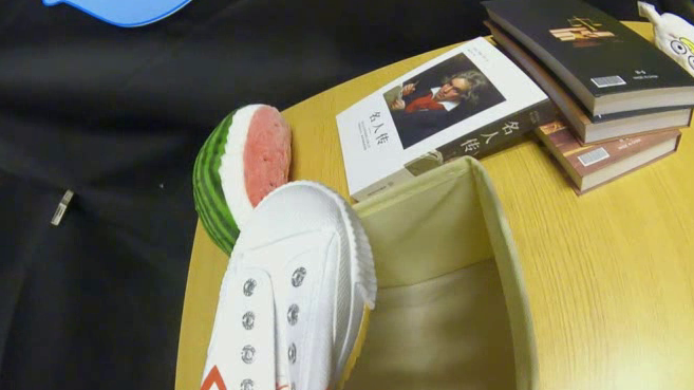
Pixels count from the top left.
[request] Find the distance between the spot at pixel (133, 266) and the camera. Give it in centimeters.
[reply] 88.9 centimeters
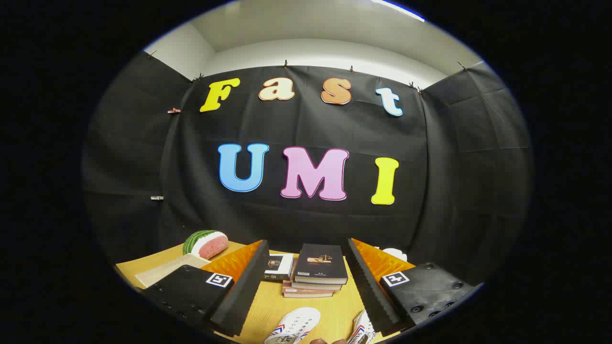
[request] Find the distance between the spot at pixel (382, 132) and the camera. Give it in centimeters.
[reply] 89.4 centimeters
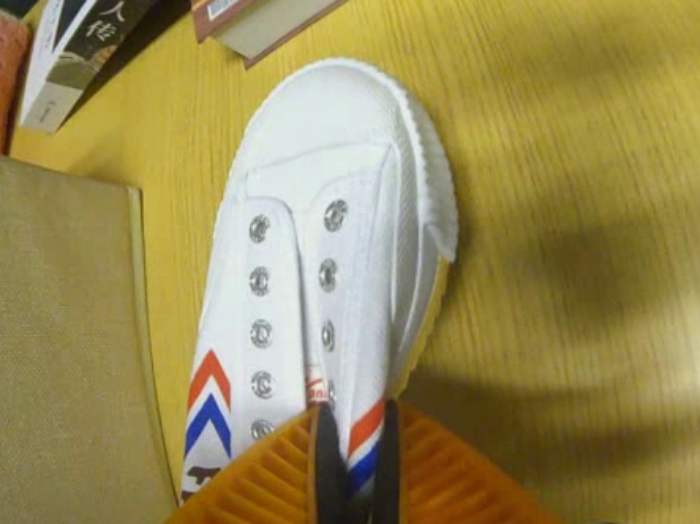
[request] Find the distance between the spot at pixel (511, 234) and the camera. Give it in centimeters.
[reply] 19.7 centimeters
